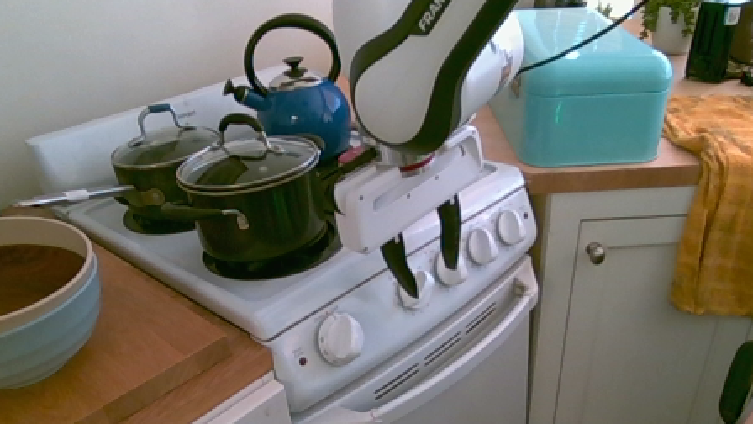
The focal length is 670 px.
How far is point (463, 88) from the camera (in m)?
0.517
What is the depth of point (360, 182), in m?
0.667
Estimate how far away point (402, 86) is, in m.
0.507
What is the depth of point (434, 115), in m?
0.515
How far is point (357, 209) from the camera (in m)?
0.671
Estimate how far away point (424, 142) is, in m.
0.535
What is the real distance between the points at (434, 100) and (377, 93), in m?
0.047
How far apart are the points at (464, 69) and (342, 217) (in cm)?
23.6
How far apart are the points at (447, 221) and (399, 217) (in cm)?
9.7
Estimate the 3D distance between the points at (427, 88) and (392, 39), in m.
0.045
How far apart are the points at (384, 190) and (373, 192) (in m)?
0.016
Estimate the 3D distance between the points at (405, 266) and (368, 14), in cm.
27.3
